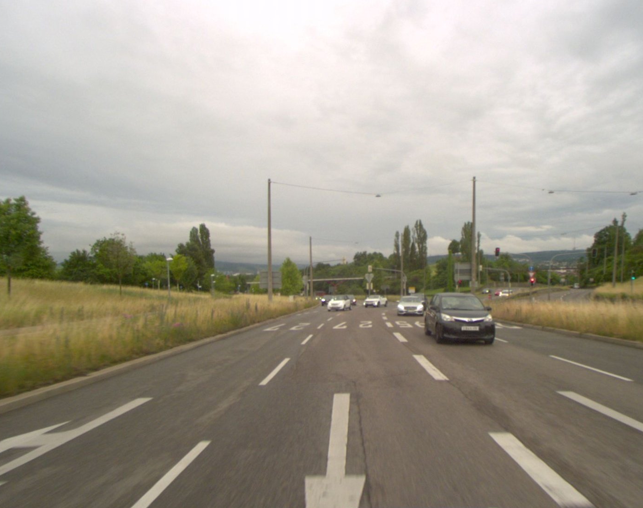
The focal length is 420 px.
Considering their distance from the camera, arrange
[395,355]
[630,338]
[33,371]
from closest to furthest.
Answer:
[33,371], [395,355], [630,338]

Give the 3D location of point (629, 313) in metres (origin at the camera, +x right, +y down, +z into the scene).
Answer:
(10.95, 2.10, 13.92)

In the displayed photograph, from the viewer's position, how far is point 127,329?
38.9 feet

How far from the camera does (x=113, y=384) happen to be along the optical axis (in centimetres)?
838

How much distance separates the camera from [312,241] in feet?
225

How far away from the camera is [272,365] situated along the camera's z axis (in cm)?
987

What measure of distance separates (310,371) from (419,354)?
318 centimetres

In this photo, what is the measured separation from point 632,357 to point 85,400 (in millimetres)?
12091

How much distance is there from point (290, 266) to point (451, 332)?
62618 millimetres

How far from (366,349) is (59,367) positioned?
7.09 meters

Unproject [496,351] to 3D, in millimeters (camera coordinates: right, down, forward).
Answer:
(4861, 2664, 10975)

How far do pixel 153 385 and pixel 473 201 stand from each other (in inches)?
1346

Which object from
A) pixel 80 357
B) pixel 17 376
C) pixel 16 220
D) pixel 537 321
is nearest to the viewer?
pixel 17 376

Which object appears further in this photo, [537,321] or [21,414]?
[537,321]

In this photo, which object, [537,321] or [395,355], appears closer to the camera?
[395,355]

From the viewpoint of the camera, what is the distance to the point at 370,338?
14.6 m

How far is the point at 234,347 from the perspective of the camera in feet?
45.4

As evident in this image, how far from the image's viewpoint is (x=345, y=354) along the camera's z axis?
11235mm

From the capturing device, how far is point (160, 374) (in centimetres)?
939

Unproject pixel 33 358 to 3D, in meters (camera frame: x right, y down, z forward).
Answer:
(-5.32, 1.98, 8.12)

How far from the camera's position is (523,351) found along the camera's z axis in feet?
35.6

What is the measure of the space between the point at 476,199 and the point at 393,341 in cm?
2701

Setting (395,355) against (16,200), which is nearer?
(395,355)
